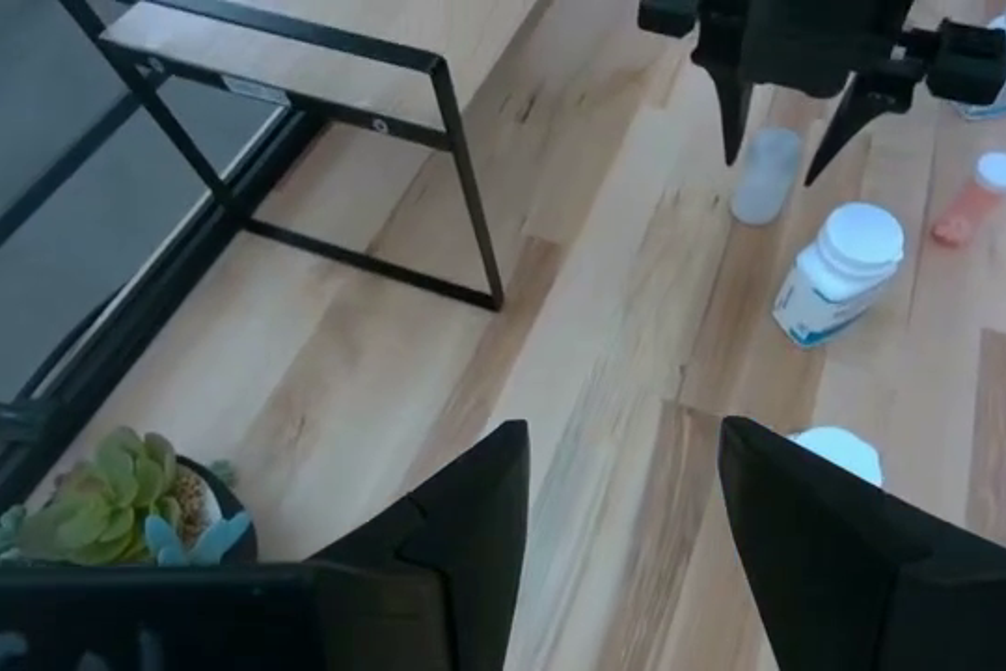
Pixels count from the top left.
To centre the white bottle at (846, 263) in the photo, should the camera be panned left or right? Right.
Suppose the white bottle at (846, 263) stays put and the small bottle at (999, 176) gets nudged away from it. Seen from the camera, does the small bottle at (999, 176) slide left or right? Right.
